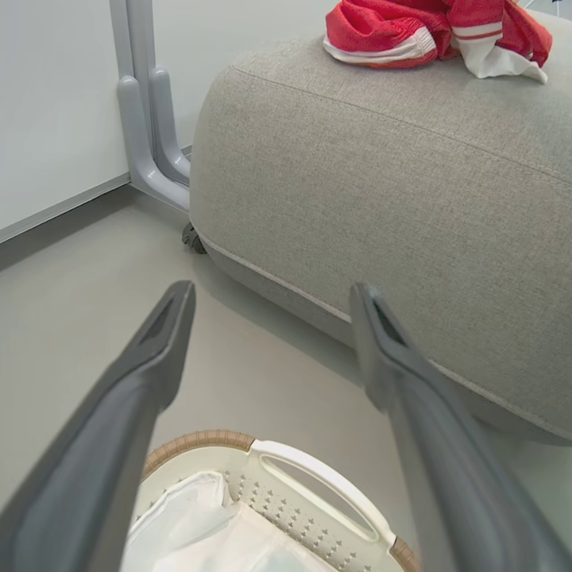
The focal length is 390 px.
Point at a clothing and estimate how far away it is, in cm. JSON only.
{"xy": [385, 32], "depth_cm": 33.8}
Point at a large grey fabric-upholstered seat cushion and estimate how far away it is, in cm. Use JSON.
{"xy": [544, 211], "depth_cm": 29.3}
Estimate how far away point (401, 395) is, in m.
0.07
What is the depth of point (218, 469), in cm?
30.7
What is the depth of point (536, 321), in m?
0.32
